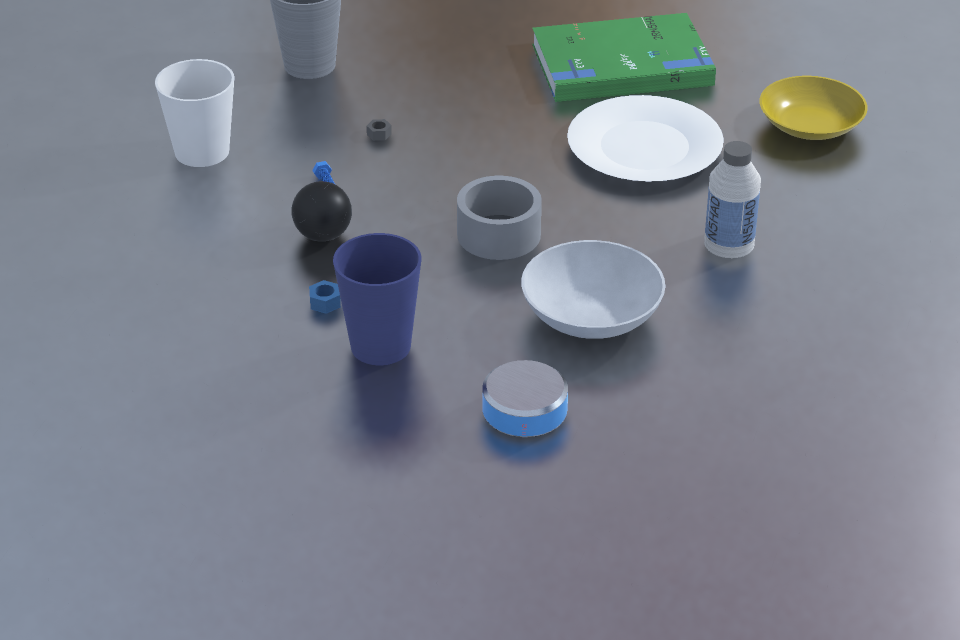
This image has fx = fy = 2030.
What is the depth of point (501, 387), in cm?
200.9
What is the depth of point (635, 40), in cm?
254.9
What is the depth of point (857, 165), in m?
2.375
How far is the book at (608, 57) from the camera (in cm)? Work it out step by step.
Actual size ≈ 20.9 cm
Edges: (541, 64), (705, 48)
Size in the image = √((705 − 541)² + (64 − 48)²) = 165 px
Distance from the camera = focal length × actual size / size in the image = 2030 × 20.9 / 165 = 257.1 cm
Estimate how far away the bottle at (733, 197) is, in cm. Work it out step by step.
Actual size ≈ 13.3 cm
Edges: (728, 257), (738, 141)
Size in the image = √((738 − 728)² + (257 − 141)²) = 116 px
Distance from the camera = focal length × actual size / size in the image = 2030 × 13.3 / 116 = 232.8 cm
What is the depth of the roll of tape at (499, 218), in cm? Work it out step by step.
Actual size ≈ 9.1 cm
Edges: (457, 218), (540, 218)
Size in the image = 540 − 457 = 83 px
Distance from the camera = focal length × actual size / size in the image = 2030 × 9.1 / 83 = 222.6 cm
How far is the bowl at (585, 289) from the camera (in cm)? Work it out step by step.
Actual size ≈ 14.9 cm
Edges: (522, 289), (664, 289)
Size in the image = 664 − 522 = 142 px
Distance from the camera = focal length × actual size / size in the image = 2030 × 14.9 / 142 = 213.0 cm
